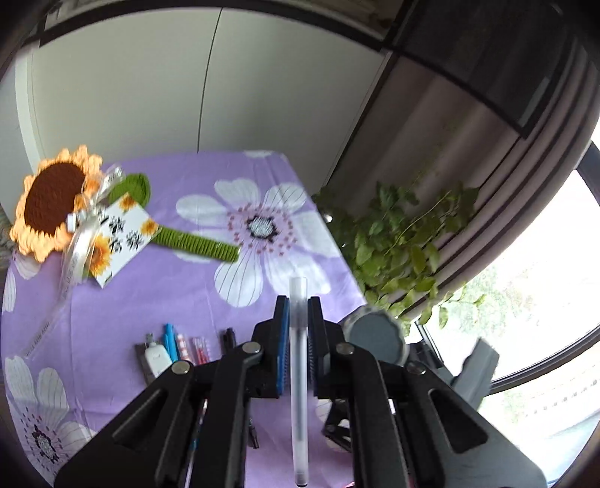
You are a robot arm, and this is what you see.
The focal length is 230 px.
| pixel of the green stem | (197, 244) |
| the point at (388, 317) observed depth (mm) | 200 |
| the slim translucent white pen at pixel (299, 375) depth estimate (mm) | 116 |
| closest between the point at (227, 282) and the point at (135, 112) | point at (227, 282) |
